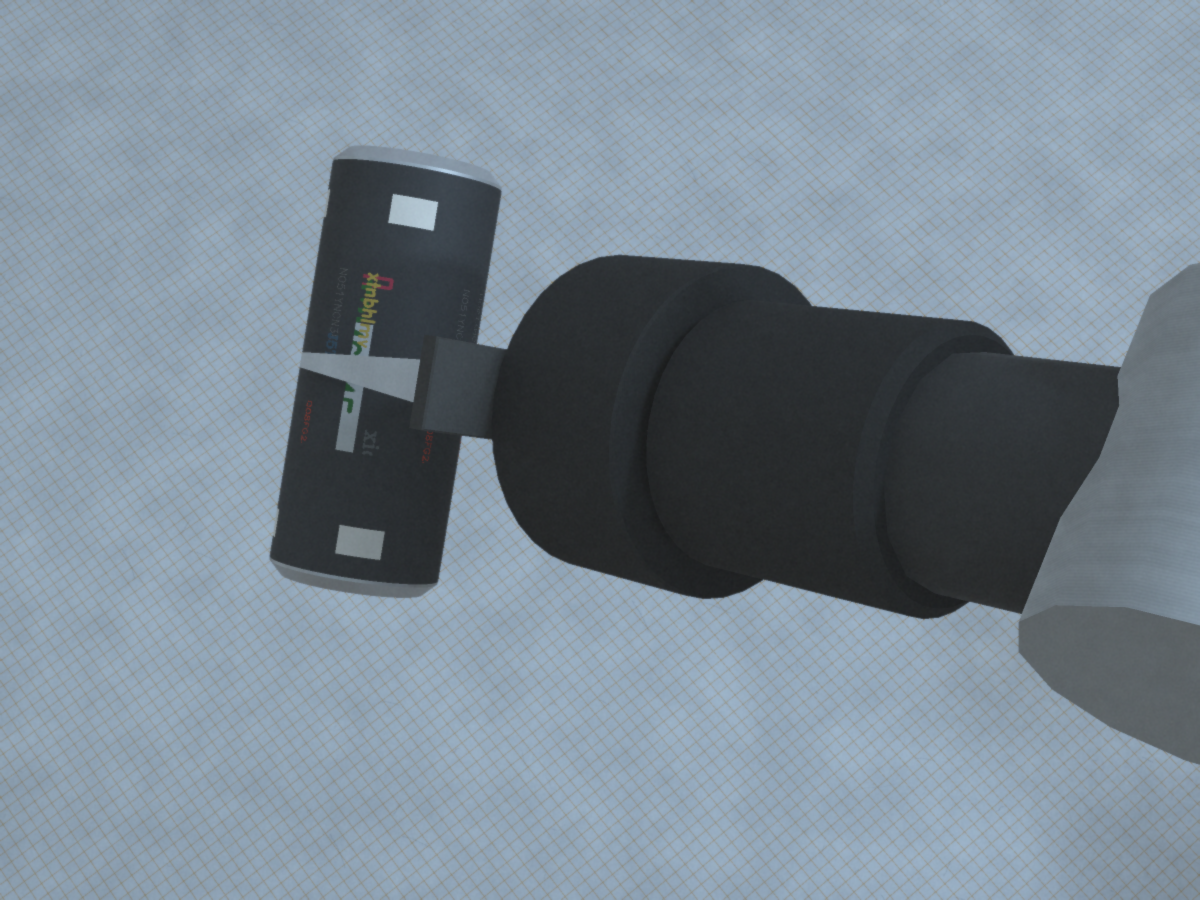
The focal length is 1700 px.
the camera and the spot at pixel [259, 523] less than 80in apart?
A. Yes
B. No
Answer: A
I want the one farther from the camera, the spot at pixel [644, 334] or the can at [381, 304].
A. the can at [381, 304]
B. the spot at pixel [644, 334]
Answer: A
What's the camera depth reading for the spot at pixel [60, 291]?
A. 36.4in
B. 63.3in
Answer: B
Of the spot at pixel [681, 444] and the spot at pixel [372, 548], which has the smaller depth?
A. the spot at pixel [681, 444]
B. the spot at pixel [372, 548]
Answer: A
